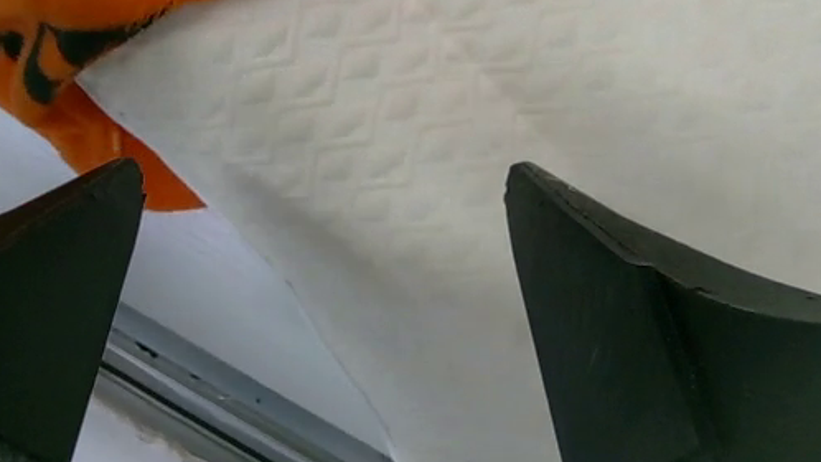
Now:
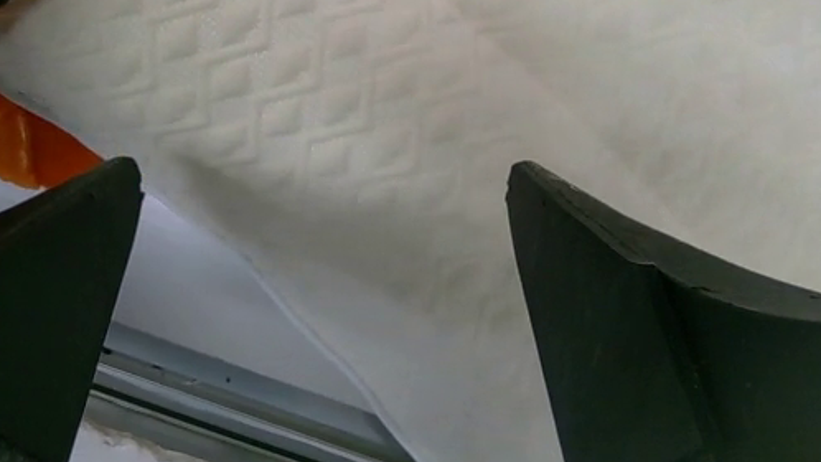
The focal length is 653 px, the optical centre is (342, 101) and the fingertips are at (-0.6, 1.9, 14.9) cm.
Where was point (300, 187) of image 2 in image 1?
[344, 227]
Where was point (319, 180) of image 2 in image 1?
[361, 223]
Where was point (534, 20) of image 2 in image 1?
[566, 109]
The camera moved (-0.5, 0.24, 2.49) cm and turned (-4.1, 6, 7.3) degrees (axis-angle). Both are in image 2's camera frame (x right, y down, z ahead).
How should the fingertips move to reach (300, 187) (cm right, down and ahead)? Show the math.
Same point in image 1: (344, 227)
Lens distortion: small
Without the rotation = (344, 227) rotated by (4.1, -6, -7.3) degrees = (289, 183)
Parallax in x = 289 − 300 = -11 px
Pixels from centre = 289 − 342 = -53 px
Depth = (focal length × move right − pixels from centre × move ahead) / parallax = (653 × (-0.5) − (-53) × 2.49) / (-11) = (-326.5 − (-131.97)) / (-11) = -194.53 / (-11) = 17.7 cm
Right of the camera = (x − centre x) × depth / focal length = (300 − 342) × 17.7 / 653 = -1.1 cm
Down from the camera = (y − centre y) × depth / focal length = (187 − 101) × 17.7 / 653 = 2.3 cm
From the fingertips = (right, down, depth) − fingertips = (-1.1, 2.3, 17.7) − (-0.6, 1.9, 14.9) = (-0.5, 0.4, 2.8) cm
Is that point where the fingertips would close? no
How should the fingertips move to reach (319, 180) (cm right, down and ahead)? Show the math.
Same point in image 1: (361, 223)
Lens distortion: small
Without the rotation = (361, 223) rotated by (4.1, -6, -7.3) degrees = (305, 176)
Parallax in x = 305 − 319 = -14 px
Pixels from centre = 305 − 342 = -37 px
Depth = (focal length × move right − pixels from centre × move ahead) / parallax = (653 × (-0.5) − (-37) × 2.49) / (-14) = (-326.5 − (-92.13)) / (-14) = -234.37 / (-14) = 16.7 cm
Right of the camera = (x − centre x) × depth / focal length = (319 − 342) × 16.7 / 653 = -0.6 cm
Down from the camera = (y − centre y) × depth / focal length = (180 − 101) × 16.7 / 653 = 2.0 cm
From the fingertips = (right, down, depth) − fingertips = (-0.6, 2.0, 16.7) − (-0.6, 1.9, 14.9) = (0.0, 0.1, 1.8) cm
Is that point where the fingertips would close? maybe
